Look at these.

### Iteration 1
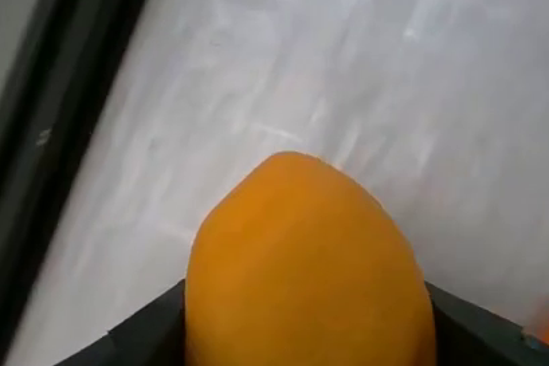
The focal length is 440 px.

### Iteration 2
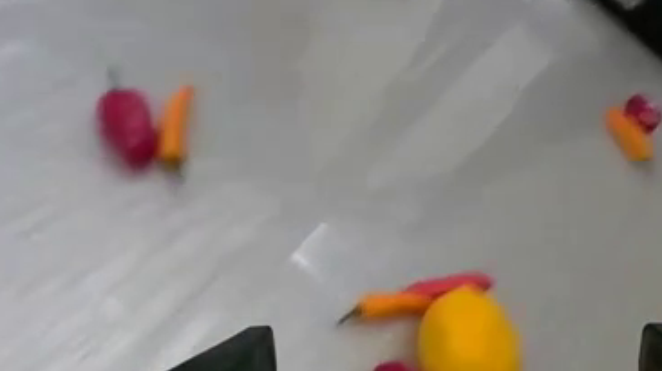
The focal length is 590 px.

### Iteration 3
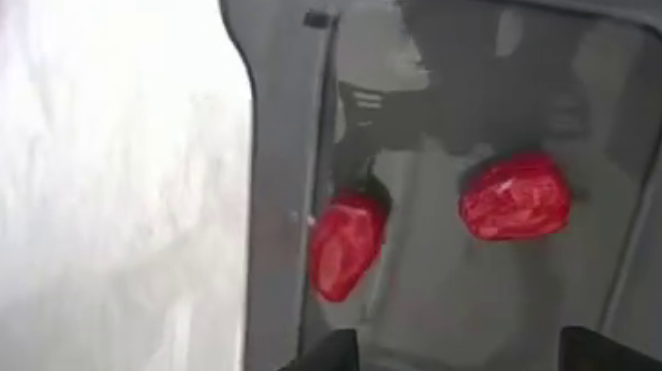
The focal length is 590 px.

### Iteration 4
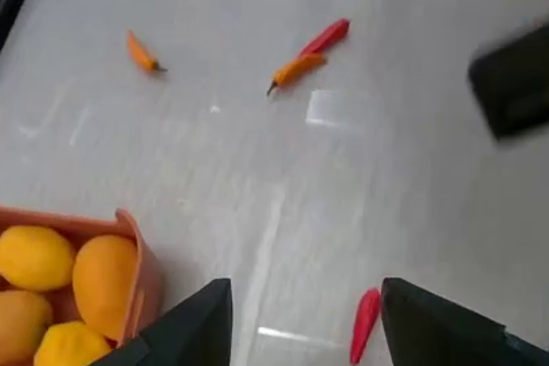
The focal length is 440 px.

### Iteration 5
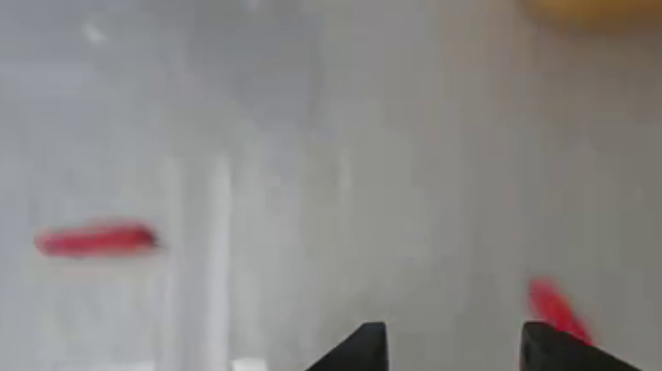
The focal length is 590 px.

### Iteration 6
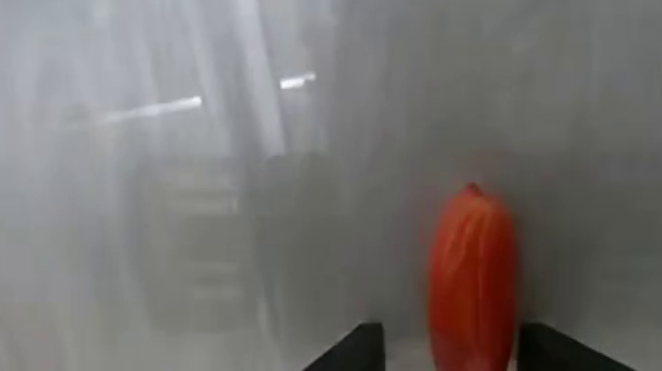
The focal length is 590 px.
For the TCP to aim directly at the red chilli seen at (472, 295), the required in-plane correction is 0.002 metres right and 0.017 metres up.
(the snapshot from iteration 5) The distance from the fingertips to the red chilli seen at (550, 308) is 0.201 metres.
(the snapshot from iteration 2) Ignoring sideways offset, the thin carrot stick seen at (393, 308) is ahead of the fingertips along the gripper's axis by 0.191 metres.
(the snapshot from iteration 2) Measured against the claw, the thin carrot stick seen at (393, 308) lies left.
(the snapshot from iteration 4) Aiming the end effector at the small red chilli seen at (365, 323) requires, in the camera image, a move down.
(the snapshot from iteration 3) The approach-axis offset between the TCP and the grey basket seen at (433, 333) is 0.116 metres.
